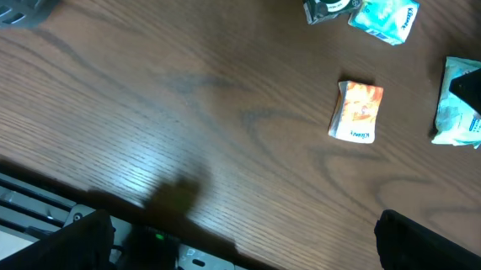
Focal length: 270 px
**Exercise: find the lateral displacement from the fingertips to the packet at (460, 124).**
Right 30.0cm

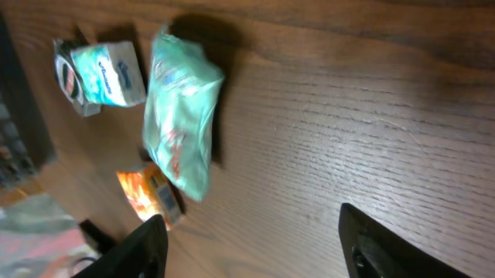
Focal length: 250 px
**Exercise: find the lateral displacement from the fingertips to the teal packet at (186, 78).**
Left 3.7cm

